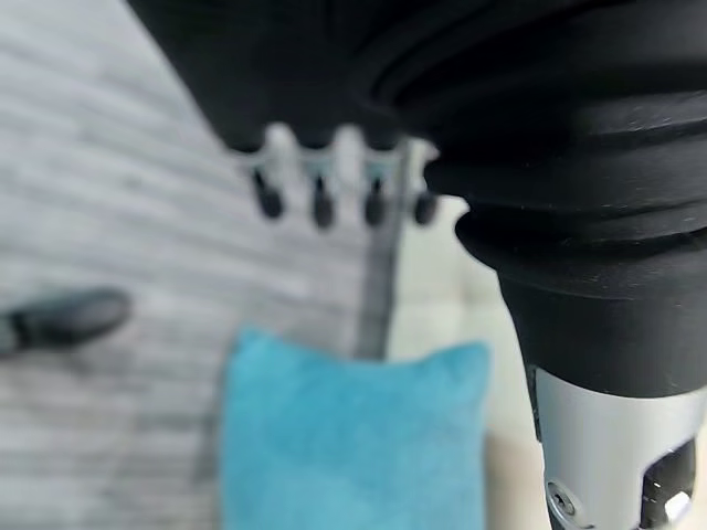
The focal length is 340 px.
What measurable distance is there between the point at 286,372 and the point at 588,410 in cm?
39.3

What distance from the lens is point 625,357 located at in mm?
75

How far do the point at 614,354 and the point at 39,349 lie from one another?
58.2 cm

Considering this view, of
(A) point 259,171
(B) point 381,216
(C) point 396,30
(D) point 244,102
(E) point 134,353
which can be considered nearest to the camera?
(C) point 396,30

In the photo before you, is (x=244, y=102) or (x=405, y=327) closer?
(x=244, y=102)

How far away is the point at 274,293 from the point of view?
1.873 feet

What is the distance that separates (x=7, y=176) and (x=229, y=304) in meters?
0.31

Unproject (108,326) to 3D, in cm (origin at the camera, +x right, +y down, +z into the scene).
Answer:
(-33.9, 5.6, 46.6)

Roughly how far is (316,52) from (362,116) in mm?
28

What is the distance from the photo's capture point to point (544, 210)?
0.211ft

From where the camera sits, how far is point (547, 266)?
6.7cm

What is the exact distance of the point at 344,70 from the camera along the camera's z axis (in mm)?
75

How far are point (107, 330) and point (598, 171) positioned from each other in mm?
563

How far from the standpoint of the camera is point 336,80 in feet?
0.26

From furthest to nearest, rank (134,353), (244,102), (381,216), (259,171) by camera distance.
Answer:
1. (134,353)
2. (381,216)
3. (259,171)
4. (244,102)

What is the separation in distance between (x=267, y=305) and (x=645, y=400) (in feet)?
1.74

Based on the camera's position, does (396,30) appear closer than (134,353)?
Yes

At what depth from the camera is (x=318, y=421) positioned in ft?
1.26

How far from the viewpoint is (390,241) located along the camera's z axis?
2.273 feet

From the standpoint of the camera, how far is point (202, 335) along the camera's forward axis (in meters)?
0.51

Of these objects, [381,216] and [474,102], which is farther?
[381,216]

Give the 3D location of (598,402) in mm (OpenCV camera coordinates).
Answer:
(58, 29, 86)

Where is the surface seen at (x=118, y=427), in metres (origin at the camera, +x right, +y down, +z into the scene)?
(-0.319, 0.189, 0.457)
